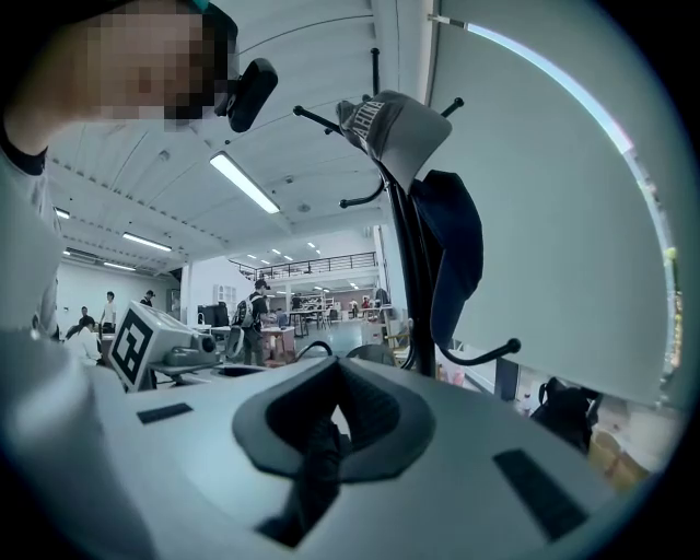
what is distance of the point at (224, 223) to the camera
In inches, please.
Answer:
108.2 inches
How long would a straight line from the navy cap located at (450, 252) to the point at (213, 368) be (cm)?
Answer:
30.1 centimeters
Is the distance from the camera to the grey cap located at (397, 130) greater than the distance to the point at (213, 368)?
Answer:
yes
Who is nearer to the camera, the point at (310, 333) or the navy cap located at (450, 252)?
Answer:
the navy cap located at (450, 252)
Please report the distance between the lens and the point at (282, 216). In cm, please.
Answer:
287.3 centimeters
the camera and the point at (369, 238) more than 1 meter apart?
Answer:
yes
